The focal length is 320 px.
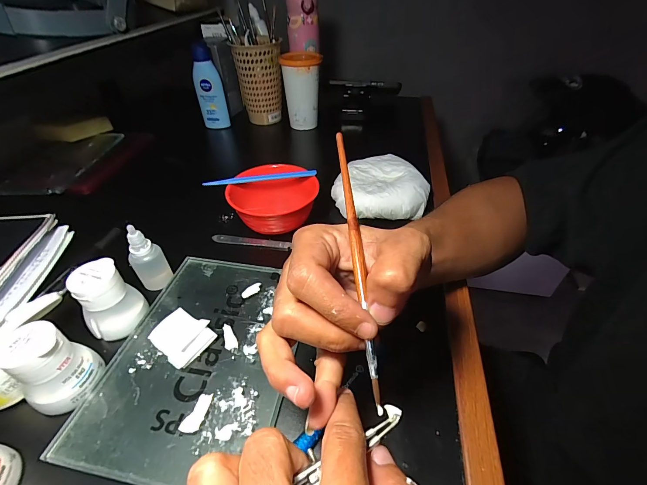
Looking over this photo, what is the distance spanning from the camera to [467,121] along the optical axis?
110.3cm

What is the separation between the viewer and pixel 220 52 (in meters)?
0.613

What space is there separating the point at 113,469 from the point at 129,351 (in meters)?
0.088

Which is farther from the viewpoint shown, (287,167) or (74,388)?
(287,167)

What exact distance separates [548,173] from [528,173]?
0.077 ft

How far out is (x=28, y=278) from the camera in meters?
0.336

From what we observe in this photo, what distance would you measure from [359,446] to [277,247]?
0.878 feet

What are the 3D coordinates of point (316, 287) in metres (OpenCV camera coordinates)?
(-0.003, 0.023, 0.162)

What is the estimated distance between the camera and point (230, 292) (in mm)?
328

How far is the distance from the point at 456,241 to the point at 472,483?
17.6 centimetres

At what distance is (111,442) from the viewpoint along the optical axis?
227 millimetres

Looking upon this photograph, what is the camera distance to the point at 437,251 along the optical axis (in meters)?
0.268

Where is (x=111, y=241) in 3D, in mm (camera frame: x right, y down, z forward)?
(-258, -2, 390)

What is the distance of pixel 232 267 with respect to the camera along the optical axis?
0.352 metres

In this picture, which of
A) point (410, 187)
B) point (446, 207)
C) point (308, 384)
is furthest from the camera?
point (410, 187)

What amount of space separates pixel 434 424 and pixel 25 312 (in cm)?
33.0

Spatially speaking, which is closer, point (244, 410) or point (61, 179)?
point (244, 410)

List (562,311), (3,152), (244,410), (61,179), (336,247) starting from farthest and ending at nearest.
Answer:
(562,311) → (3,152) → (61,179) → (244,410) → (336,247)

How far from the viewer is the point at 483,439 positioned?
226 mm

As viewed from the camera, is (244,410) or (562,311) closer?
(244,410)

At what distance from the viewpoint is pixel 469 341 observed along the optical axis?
283mm

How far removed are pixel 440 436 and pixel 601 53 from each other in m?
1.072

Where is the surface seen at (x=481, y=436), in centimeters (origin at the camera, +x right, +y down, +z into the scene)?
(11.2, 13.7, 22.7)
